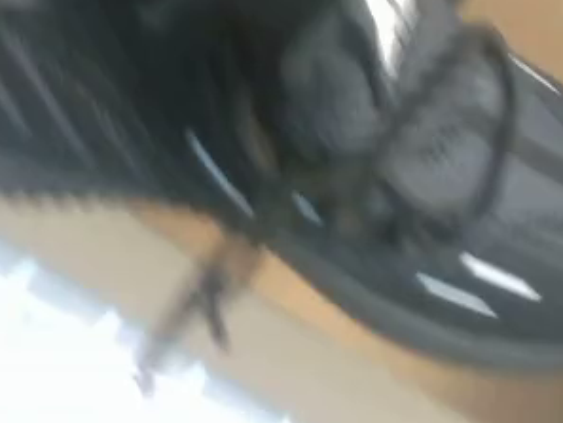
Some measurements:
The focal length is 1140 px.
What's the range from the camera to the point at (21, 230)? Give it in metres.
0.515

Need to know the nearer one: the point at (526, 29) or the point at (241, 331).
point at (241, 331)

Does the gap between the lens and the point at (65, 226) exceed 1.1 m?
no

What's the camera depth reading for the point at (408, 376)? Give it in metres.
0.403

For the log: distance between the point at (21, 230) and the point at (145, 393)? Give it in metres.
0.092

